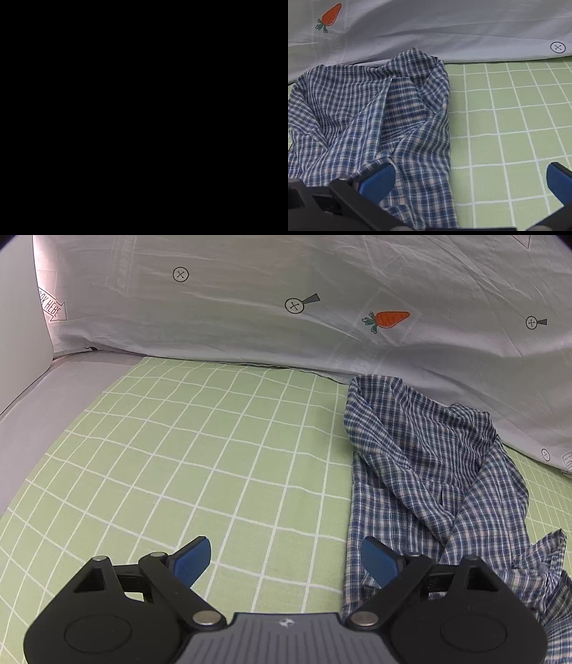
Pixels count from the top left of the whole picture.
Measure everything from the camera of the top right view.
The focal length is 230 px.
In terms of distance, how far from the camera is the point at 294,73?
1.565 feet

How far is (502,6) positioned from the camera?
0.369m

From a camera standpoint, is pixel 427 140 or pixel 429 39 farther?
pixel 429 39

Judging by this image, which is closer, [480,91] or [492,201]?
[492,201]

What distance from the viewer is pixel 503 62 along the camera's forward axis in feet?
1.299

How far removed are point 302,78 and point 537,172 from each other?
1.270 feet

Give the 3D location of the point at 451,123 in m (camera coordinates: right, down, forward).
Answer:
(0.028, 0.010, 0.308)

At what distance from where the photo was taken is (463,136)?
0.940 ft

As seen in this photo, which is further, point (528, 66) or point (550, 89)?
point (528, 66)

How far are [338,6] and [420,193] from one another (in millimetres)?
364

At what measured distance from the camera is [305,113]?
328mm

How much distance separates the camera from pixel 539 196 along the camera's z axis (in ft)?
0.680

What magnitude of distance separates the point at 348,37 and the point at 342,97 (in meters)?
0.150

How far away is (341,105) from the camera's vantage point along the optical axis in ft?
1.095

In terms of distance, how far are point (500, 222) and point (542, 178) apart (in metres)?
0.067

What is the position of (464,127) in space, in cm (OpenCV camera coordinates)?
(4.4, 1.5, 29.8)

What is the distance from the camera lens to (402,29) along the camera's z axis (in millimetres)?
420
